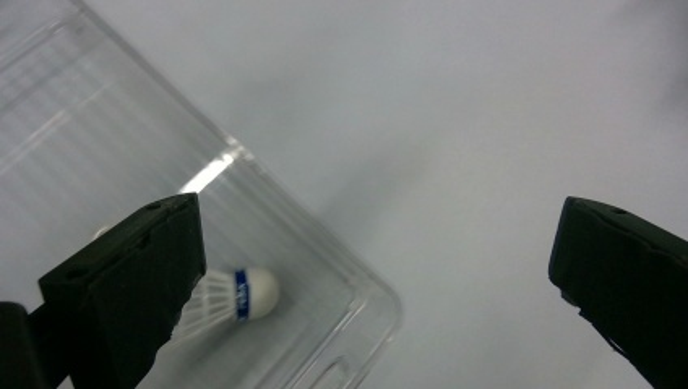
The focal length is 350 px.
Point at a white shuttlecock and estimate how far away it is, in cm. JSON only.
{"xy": [236, 295], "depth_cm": 18.5}
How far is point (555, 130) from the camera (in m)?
0.24
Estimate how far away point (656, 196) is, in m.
0.24
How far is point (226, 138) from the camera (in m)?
0.21
